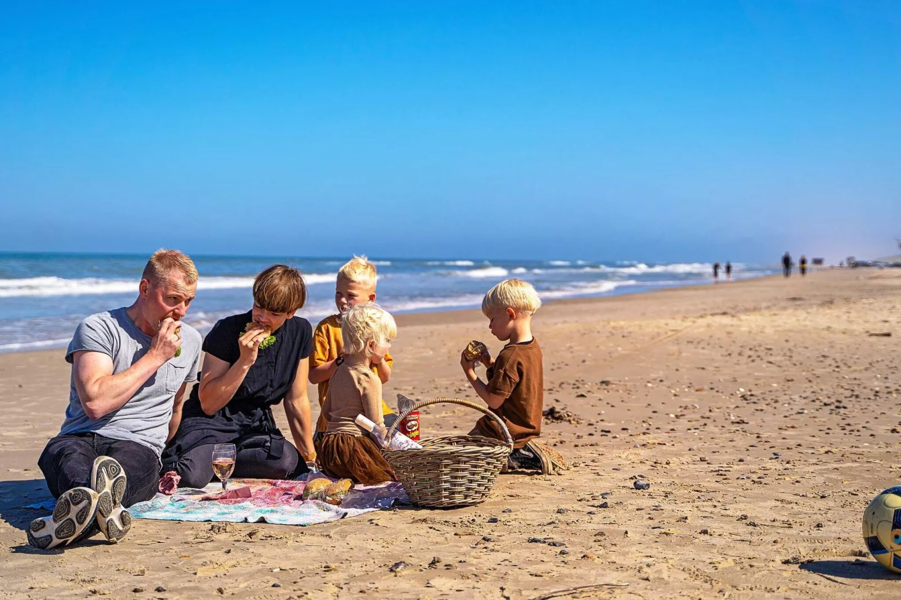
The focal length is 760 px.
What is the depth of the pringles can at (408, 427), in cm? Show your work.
Opposite edges: (414, 410), (414, 440)
True span ≈ 21.3 cm
Span in the image = 440 − 410 = 30 px
Distance = focal length × true span / span in the image = 760 × 21.3 / 30 = 539.6 cm
